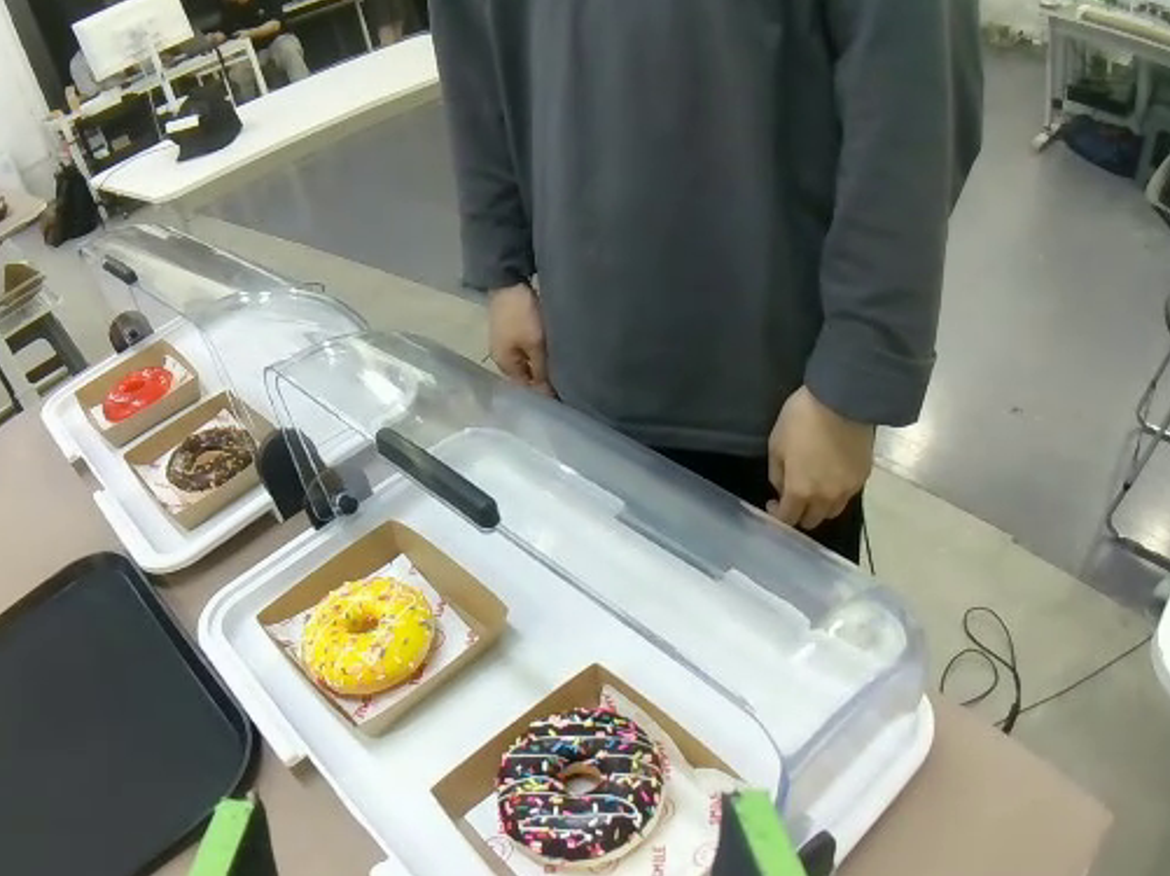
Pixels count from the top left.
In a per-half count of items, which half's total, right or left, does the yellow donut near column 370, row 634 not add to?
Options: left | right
right
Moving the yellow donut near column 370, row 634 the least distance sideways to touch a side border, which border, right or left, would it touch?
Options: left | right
left
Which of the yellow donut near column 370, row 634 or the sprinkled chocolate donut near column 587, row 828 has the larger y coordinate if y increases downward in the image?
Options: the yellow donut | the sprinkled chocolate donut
the sprinkled chocolate donut
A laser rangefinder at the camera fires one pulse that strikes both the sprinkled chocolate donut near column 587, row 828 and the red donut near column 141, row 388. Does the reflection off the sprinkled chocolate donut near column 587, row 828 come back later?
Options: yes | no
no
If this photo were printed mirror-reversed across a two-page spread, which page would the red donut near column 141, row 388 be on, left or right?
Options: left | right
right
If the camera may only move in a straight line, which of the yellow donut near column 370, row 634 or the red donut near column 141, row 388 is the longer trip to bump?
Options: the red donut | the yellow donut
the red donut
